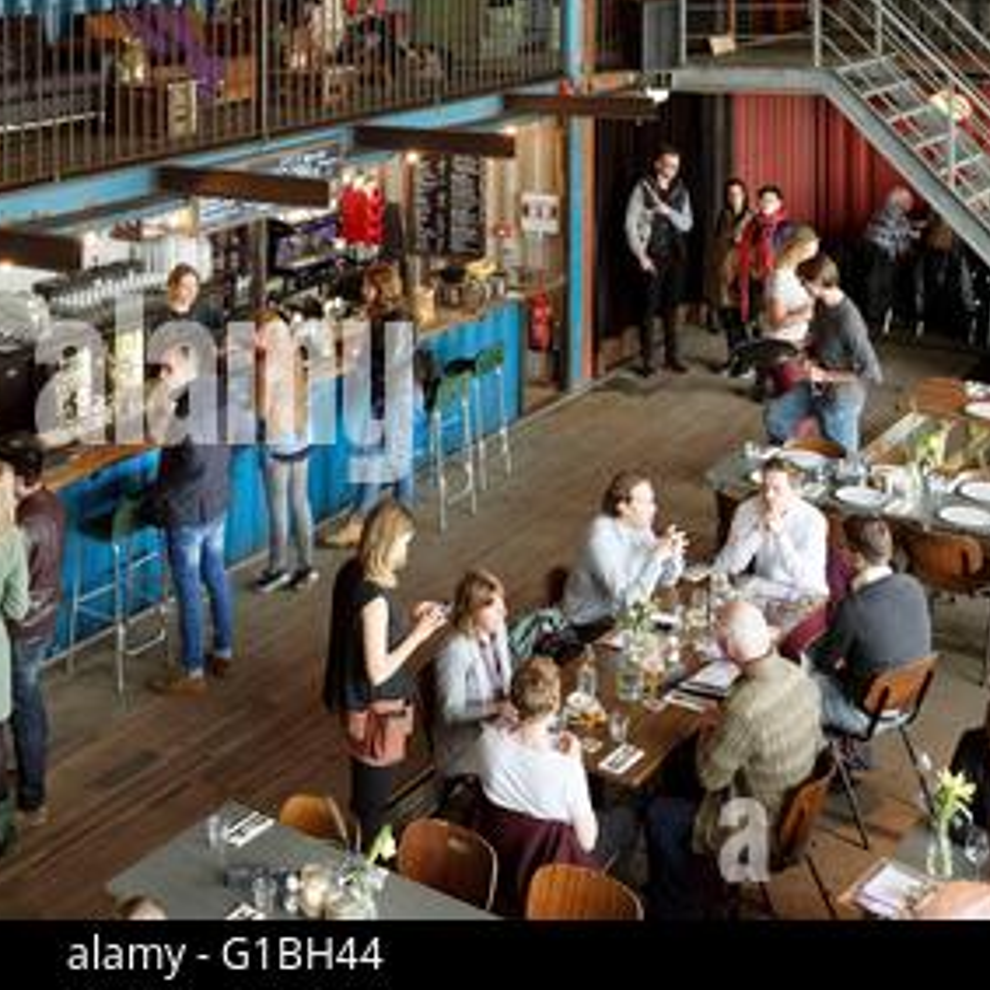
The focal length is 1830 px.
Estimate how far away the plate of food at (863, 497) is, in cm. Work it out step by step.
Opposite edges: (835, 490), (885, 504)
Physical size: about 24.9 cm
Size in the image = sqrt((885 - 835)^2 + (504 - 490)^2) = 52 px
Depth = focal length * physical size / size in the image = 1830 * 24.9 / 52 = 876.3 cm
